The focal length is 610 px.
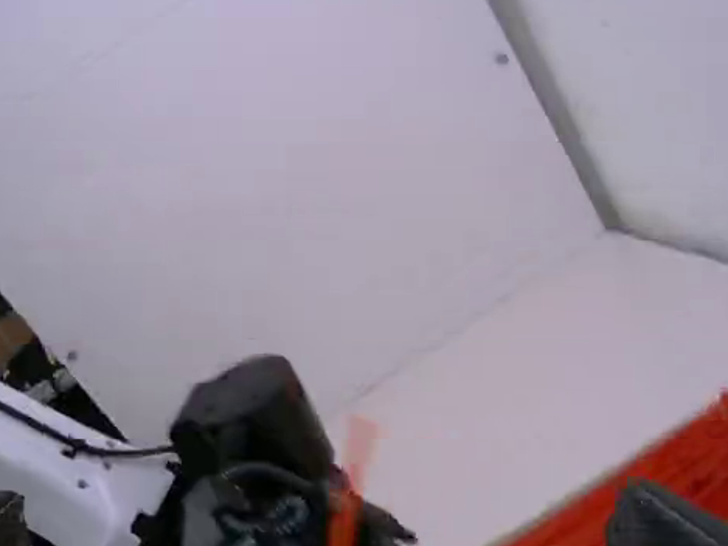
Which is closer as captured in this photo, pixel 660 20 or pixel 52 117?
pixel 660 20

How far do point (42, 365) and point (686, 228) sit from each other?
175.1cm

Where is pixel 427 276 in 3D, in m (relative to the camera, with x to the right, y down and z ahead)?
(0.093, 0.006, 0.912)

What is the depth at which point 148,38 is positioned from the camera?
77.3cm

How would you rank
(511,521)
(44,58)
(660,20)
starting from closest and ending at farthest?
(511,521), (660,20), (44,58)

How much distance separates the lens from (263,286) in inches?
34.13

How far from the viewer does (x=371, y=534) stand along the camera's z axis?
286 millimetres

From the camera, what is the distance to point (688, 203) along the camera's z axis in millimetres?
767

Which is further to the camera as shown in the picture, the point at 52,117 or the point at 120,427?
the point at 120,427

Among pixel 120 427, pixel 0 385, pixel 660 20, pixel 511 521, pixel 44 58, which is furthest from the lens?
pixel 120 427

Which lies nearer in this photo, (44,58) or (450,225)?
(44,58)

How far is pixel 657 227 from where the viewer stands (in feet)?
2.825

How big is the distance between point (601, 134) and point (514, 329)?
11.39 inches

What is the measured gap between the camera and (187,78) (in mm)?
792

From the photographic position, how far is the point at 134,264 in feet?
2.707

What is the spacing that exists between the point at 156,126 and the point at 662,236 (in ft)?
2.297

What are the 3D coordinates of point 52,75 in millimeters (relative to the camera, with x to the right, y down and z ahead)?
(-400, -254, 759)

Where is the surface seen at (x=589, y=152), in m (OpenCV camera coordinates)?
(0.324, -0.173, 0.912)

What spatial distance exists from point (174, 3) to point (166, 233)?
296 millimetres

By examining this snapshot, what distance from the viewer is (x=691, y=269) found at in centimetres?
75.3

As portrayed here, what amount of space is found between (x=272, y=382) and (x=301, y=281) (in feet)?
1.904

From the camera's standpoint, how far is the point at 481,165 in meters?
0.897

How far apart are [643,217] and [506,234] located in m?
0.185
